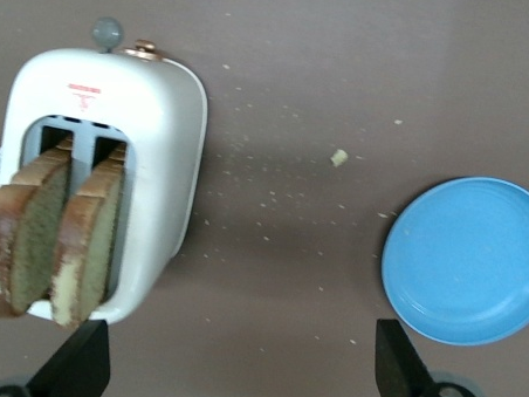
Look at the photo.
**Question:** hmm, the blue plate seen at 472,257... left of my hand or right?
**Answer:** Going by the photo, right.

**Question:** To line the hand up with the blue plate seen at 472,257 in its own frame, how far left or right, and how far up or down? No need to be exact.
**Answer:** It's 0.24 m right and 0.08 m down in the gripper's frame.

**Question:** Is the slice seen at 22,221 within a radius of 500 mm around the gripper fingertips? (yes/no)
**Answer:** yes

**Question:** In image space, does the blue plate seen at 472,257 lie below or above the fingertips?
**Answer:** The blue plate seen at 472,257 appears above the fingertips in the picture.

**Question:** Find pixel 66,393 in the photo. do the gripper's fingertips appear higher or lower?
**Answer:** In the photo, the gripper's fingertips appear higher than pixel 66,393.

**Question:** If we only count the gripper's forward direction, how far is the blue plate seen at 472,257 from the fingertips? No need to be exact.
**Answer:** Approx. 0.35 m.

